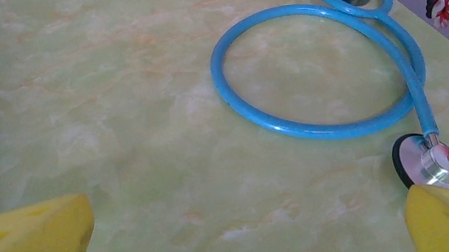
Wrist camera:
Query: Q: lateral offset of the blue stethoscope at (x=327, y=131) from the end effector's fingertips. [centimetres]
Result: right by 4.8
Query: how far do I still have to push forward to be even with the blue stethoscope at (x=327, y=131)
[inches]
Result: 3.3
